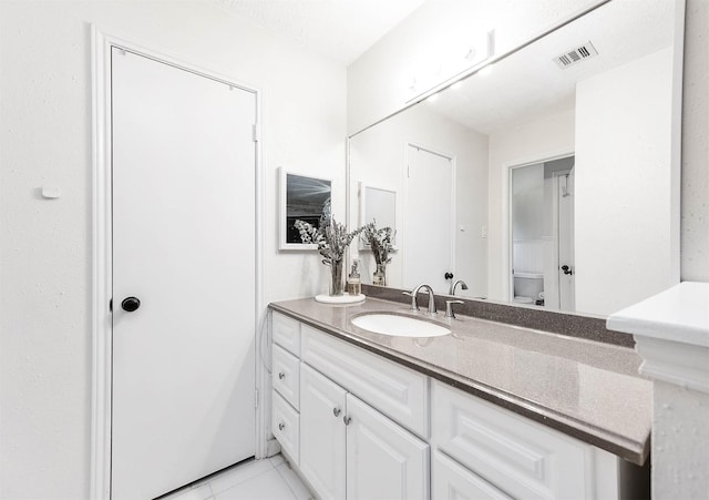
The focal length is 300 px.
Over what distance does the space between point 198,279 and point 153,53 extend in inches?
41.7

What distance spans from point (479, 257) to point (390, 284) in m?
0.60

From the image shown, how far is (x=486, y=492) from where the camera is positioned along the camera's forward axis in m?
0.66

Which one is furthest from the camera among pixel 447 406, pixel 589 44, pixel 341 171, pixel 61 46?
pixel 341 171

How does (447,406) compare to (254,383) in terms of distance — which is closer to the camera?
(447,406)

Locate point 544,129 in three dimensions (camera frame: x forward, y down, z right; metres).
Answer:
(1.15, -0.46, 0.72)

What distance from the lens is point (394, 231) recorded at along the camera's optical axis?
1832mm

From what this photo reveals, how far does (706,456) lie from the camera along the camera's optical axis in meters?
0.39

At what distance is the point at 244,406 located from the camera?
5.31 feet

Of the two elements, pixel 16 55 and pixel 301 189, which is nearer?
pixel 16 55

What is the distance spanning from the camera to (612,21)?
0.95 meters

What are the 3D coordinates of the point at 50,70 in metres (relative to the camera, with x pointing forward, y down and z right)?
(1.18, -0.70, -1.19)

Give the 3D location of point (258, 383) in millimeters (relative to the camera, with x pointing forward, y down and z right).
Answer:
(1664, 734, -529)

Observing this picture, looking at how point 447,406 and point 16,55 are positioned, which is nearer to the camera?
point 447,406

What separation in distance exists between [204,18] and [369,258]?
1.56 meters

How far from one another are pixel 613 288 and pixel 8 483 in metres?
2.23

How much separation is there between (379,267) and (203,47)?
1512 millimetres

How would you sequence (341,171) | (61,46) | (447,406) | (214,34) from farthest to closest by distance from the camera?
1. (341,171)
2. (214,34)
3. (61,46)
4. (447,406)

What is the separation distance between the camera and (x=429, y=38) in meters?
1.51

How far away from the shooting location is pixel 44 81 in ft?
3.83

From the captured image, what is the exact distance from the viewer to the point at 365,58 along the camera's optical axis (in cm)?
192

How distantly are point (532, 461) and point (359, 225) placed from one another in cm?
153

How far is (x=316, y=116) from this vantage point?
1.92 m
